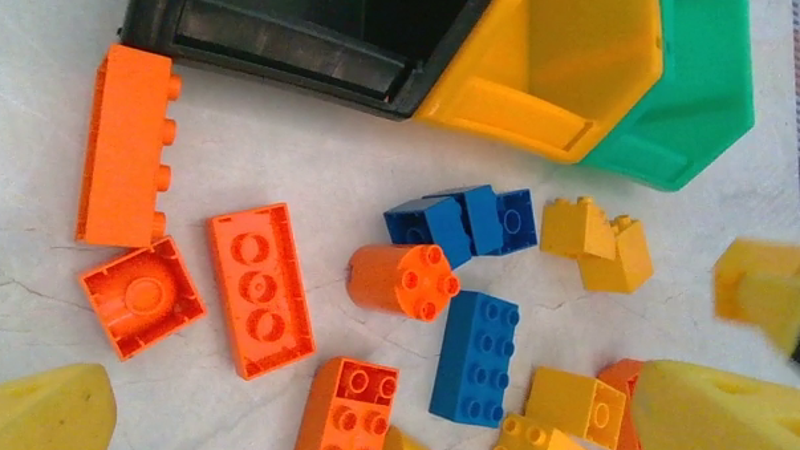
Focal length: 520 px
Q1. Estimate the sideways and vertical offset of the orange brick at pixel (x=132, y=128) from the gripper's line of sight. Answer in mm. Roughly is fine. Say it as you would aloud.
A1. Seventy-six millimetres to the left and eighteen millimetres up

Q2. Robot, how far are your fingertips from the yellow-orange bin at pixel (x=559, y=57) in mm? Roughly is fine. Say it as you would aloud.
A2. Two hundred sixty-four millimetres

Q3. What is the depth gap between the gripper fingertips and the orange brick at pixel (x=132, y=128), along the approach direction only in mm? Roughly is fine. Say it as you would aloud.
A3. Ninety millimetres

